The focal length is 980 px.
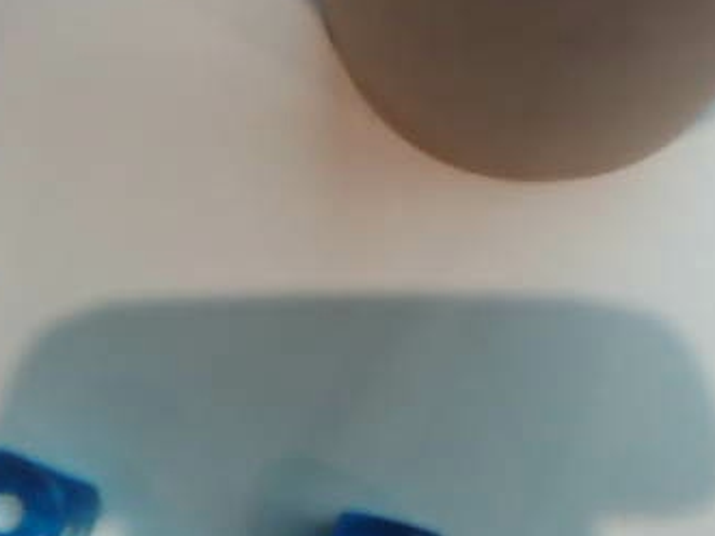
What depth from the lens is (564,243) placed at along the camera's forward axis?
119 millimetres

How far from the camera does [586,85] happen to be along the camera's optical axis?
9.4 cm

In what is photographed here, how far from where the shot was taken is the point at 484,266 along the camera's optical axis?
0.390ft

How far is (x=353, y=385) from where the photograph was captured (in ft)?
0.377

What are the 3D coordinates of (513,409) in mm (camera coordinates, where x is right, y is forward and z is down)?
(18, 114, 17)

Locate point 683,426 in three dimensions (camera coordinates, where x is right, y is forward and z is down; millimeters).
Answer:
(38, 113, 18)

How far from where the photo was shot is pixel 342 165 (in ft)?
0.404

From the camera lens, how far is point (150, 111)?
0.413 ft

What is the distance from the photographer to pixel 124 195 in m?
0.123

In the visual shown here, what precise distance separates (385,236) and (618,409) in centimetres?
3.4

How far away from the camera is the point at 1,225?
0.400 ft

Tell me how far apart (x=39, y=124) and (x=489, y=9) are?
0.067 meters

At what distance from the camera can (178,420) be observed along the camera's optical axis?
0.375ft

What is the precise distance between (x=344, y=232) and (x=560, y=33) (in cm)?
4.3

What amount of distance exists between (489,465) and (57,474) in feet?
0.157

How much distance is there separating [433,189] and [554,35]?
0.128 ft

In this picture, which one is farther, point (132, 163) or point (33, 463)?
point (132, 163)

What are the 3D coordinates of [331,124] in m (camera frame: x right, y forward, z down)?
(-0.003, 0.125, -0.018)
